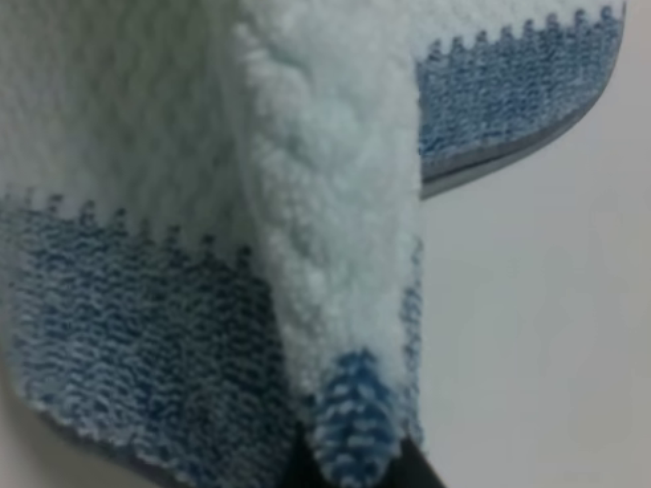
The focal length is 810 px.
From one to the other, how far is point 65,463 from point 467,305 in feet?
0.450

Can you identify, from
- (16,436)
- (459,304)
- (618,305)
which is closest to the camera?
(16,436)

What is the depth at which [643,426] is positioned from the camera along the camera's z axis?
13.01 inches

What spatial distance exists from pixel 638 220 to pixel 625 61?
2.32 inches

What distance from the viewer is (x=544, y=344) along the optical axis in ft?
0.968

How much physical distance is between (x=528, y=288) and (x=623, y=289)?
1.82 inches

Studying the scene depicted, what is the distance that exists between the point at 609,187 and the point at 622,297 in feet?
0.147

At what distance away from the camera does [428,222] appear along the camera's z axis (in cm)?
26.0

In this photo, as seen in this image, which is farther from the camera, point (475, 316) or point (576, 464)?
point (576, 464)

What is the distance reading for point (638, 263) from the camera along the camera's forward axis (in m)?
0.307

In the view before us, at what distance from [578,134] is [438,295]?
7.4cm

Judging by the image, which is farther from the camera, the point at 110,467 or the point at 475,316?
the point at 475,316

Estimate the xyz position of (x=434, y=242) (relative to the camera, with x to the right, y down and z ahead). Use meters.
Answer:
(0.035, -0.001, 0.263)

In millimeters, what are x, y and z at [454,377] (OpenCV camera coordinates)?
(45, 46, 280)

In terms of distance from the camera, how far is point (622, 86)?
0.930 ft

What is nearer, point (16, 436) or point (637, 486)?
point (16, 436)

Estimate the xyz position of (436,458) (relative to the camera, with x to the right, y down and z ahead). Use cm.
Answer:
(4.0, 7.6, 28.5)

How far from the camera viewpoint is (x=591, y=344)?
0.306 m

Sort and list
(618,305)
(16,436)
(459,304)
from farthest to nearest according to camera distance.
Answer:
(618,305) > (459,304) > (16,436)

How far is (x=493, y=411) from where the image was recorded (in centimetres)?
29.2

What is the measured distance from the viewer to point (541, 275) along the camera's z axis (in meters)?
0.287

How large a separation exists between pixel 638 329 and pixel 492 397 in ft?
0.231

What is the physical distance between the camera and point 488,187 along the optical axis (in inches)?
10.53
